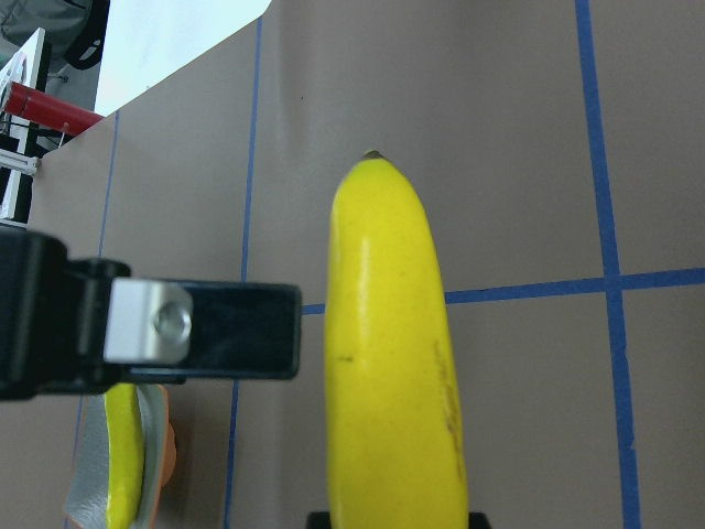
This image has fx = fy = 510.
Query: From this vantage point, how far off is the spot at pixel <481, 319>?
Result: 40.0 cm
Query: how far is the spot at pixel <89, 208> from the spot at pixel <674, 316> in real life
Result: 93.7 cm
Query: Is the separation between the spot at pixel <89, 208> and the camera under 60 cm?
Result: No
